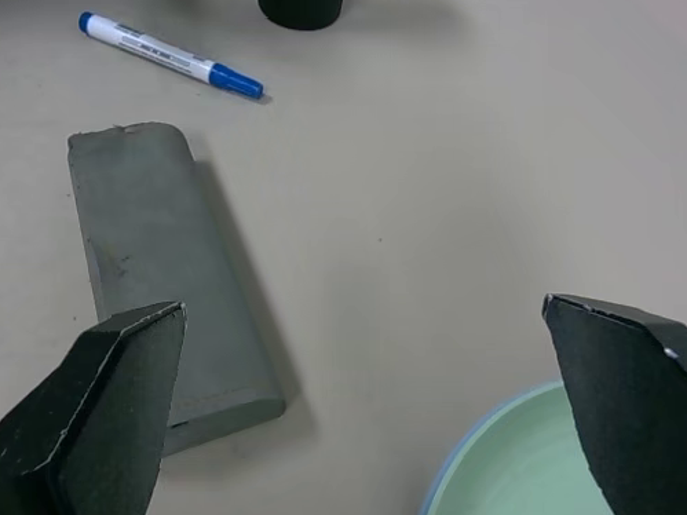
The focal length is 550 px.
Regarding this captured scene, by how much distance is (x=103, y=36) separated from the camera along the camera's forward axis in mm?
310

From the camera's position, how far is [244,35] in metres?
0.34

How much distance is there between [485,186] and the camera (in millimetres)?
307

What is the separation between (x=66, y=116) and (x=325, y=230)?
0.500ft

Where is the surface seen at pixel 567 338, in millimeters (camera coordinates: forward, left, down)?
(98, -39, 14)

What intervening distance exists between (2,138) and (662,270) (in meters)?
0.35

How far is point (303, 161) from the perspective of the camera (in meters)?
0.29

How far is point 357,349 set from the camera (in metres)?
0.23

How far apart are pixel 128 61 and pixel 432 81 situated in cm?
18.8

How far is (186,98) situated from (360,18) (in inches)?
5.74

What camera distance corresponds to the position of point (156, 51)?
0.31 meters

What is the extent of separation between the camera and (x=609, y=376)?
0.282 feet

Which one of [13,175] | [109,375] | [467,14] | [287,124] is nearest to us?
[109,375]

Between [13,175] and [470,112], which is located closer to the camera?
[13,175]

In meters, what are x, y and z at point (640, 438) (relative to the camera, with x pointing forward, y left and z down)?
(0.079, -0.042, 0.026)

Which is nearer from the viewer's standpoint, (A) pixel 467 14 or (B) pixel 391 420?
(B) pixel 391 420

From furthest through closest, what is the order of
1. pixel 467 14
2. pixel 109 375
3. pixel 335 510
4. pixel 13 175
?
pixel 467 14, pixel 13 175, pixel 335 510, pixel 109 375

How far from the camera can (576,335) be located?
96 mm

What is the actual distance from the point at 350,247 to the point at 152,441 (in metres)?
0.18

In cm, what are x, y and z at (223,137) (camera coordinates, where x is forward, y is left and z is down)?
(28.9, 6.5, -6.5)

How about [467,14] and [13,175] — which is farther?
[467,14]

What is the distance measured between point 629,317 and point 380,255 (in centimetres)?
18.0

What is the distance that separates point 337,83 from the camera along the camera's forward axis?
0.33 meters
